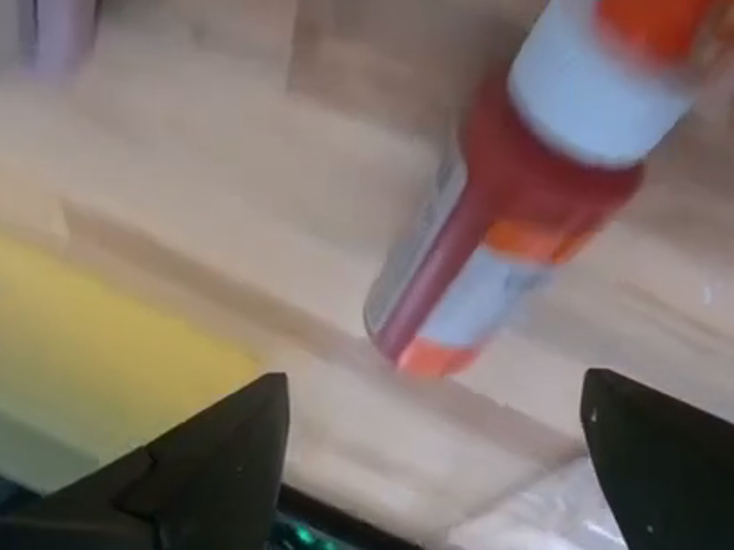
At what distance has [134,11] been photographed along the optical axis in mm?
150

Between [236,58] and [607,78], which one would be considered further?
[236,58]

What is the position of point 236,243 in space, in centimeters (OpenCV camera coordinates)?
(-4.7, -1.1, 21.2)

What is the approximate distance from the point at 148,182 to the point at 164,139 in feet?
0.09

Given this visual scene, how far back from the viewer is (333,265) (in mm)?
198

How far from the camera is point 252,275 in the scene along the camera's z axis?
0.22 metres

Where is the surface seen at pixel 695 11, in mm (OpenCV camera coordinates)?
(44, -35, 77)

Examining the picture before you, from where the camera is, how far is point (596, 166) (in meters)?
0.09

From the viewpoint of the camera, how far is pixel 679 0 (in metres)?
0.08

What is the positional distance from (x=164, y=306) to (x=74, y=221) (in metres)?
0.05

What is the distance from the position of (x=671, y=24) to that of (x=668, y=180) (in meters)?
0.06

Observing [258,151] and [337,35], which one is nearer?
[337,35]

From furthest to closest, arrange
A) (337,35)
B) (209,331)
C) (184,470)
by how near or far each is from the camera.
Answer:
(209,331) > (337,35) > (184,470)

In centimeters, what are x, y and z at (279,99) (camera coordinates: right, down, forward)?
(-2.3, -4.5, 15.3)

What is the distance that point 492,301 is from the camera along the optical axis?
124 mm

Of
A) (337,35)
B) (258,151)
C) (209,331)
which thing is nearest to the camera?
(337,35)

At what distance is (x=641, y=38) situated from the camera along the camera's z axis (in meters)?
0.08

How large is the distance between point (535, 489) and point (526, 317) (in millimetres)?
128

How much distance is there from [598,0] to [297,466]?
0.34 metres

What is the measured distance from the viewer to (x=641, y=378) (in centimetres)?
17.9

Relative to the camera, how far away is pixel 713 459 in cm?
6.8

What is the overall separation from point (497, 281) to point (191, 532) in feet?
0.25

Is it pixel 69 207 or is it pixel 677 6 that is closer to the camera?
pixel 677 6
